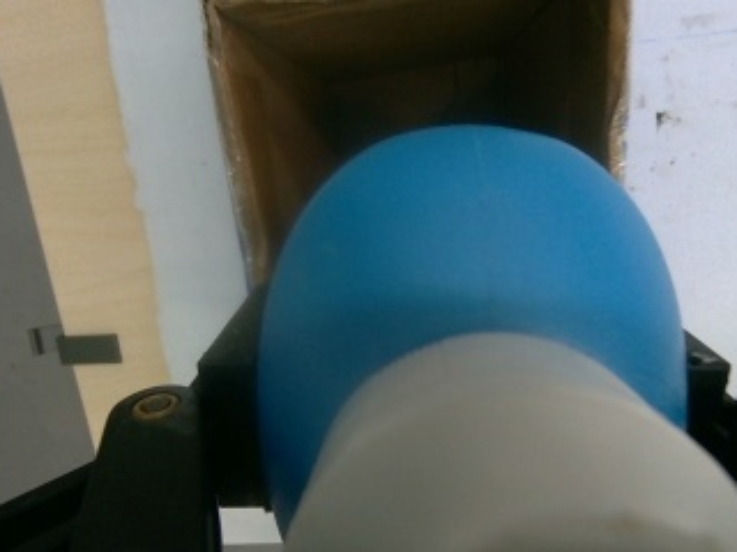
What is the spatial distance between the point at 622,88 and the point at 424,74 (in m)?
0.167

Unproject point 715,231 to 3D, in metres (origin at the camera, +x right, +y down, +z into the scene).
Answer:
(0.195, -0.025, 0.272)

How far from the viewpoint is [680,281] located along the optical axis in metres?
0.280

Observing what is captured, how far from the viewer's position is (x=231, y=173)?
0.435ft

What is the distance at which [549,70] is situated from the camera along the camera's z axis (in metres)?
0.162

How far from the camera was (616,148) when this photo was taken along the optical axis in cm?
12.0

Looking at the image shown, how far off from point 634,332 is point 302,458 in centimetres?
5.8

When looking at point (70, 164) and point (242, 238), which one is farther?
point (70, 164)

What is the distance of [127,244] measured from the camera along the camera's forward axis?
33.2 centimetres

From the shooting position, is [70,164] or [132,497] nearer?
[132,497]

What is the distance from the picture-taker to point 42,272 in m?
1.084

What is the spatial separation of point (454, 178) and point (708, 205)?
25.5cm

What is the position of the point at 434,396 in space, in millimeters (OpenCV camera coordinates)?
(8, 15, 60)

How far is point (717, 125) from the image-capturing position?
0.854ft

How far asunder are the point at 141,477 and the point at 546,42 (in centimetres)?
16.7

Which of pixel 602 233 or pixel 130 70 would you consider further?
pixel 130 70

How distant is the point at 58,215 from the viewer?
0.336 meters

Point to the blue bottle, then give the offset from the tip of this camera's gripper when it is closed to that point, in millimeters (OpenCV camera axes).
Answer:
[470,300], offset (1, -4, -37)
